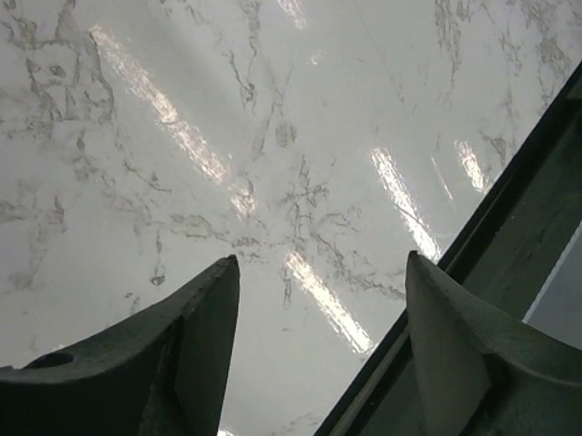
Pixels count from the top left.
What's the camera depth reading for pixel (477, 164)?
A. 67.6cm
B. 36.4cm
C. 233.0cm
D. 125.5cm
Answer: B
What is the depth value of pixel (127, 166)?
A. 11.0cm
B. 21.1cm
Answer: B
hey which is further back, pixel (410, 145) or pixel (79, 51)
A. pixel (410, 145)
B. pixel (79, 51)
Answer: A
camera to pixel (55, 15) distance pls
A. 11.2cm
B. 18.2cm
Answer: B
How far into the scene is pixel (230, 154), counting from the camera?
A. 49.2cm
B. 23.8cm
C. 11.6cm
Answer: B
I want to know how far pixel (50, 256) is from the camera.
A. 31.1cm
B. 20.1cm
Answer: B
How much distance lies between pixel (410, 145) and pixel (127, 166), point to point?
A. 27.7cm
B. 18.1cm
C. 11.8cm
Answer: B
